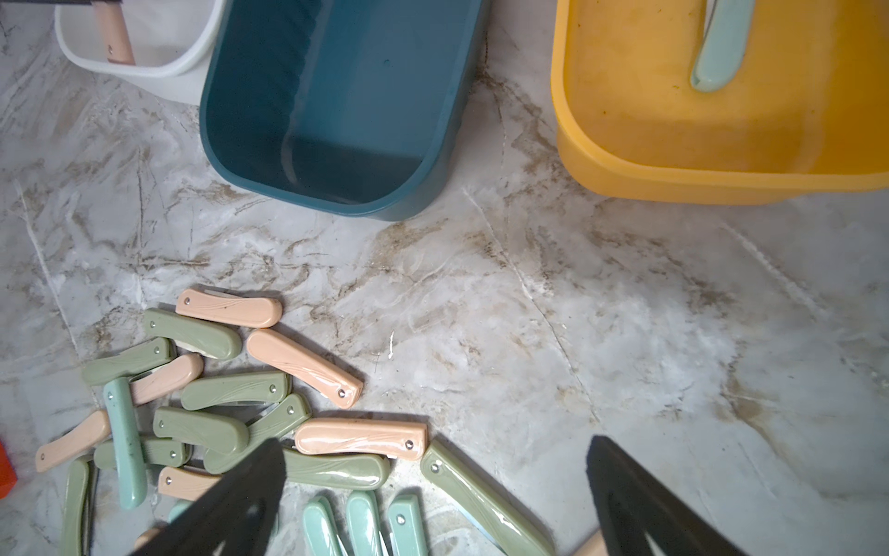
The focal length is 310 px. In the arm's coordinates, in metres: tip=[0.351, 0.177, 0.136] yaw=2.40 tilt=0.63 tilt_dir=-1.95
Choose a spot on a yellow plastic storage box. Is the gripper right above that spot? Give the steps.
Yellow plastic storage box: pixel (776, 137)
Where the gripper would land: (483, 379)
Gap right in the image ≈ 0.169 m
Gap up in the image ≈ 0.136 m
Image right, in the arm's axes = (cos(yaw), sin(yaw)) = (cos(2.40), sin(2.40)) = (-0.737, 0.675)
Image up, in the arm's axes = (-sin(yaw), cos(yaw)) = (-0.675, -0.737)
Move = gap right × image right + gap up × image up = 0.169 × (-0.737, 0.675) + 0.136 × (-0.675, -0.737) = (-0.216, 0.014) m
Target = tip + move = (0.351, 0.177) + (-0.216, 0.014) = (0.135, 0.191) m
Length of the move = √((-0.216)² + 0.014²) = 0.216 m
Lined up (within 0.02 m)? 0.216 ≥ 0.02, so no
